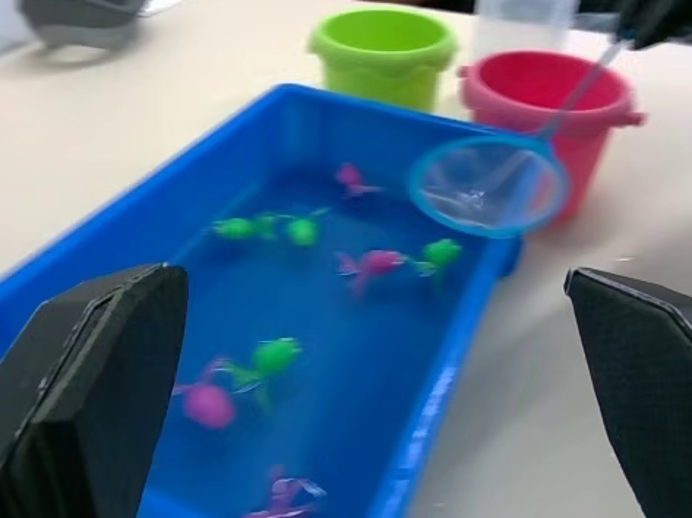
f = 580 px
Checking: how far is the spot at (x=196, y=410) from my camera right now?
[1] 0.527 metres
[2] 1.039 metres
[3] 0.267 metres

[3]

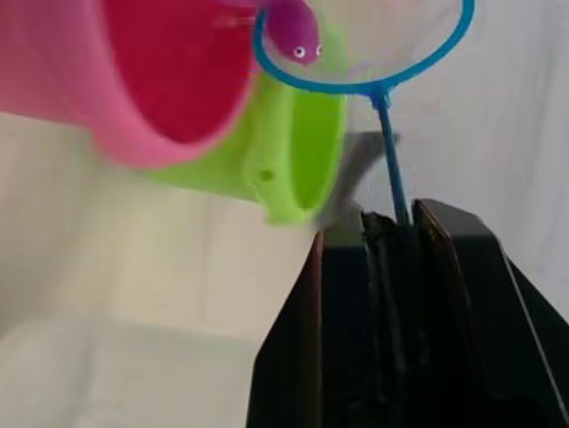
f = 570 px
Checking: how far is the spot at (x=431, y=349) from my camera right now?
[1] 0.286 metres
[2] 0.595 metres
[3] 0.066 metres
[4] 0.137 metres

[3]

